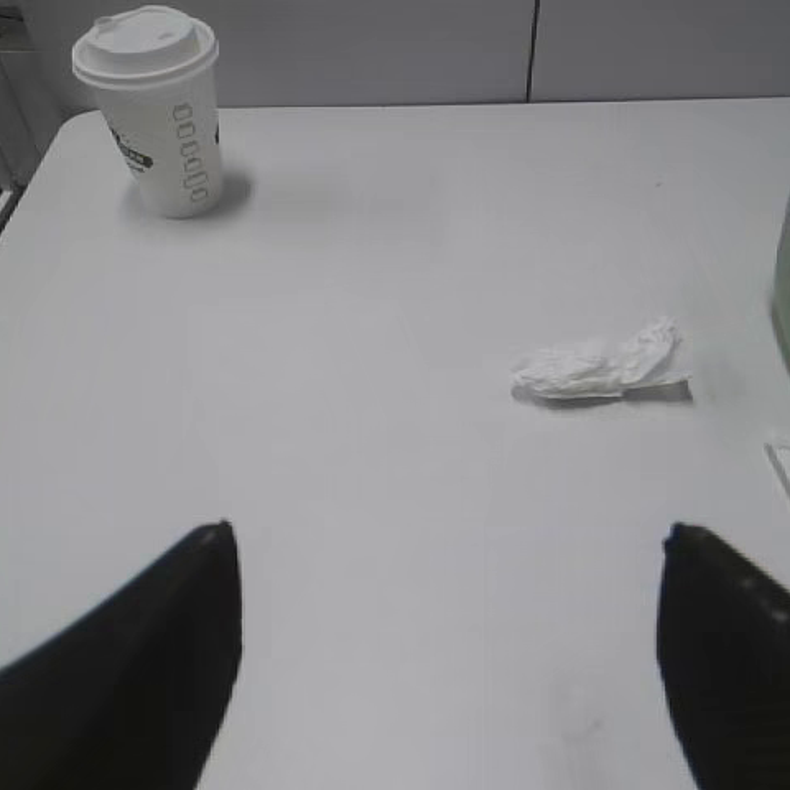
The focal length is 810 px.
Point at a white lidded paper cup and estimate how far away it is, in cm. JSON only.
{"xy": [153, 107], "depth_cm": 50.4}
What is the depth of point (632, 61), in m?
0.674
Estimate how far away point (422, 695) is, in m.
0.341
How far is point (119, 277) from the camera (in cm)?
53.2
